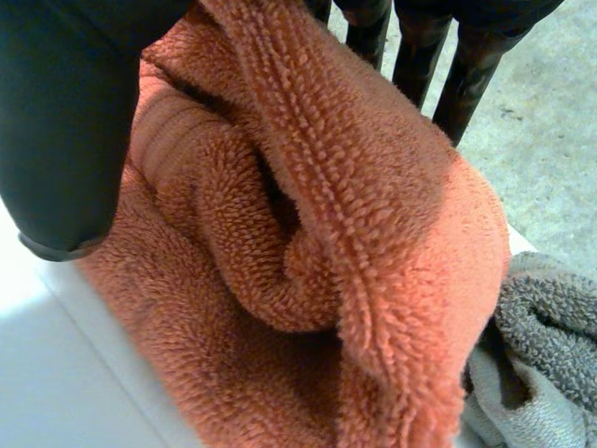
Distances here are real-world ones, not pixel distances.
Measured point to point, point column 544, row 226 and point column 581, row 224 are 4.2 centimetres apart.
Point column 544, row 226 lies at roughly 50.7 centimetres from the camera.
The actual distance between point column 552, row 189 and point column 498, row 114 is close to 12.5 centimetres.
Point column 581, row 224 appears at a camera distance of 48.6 centimetres.
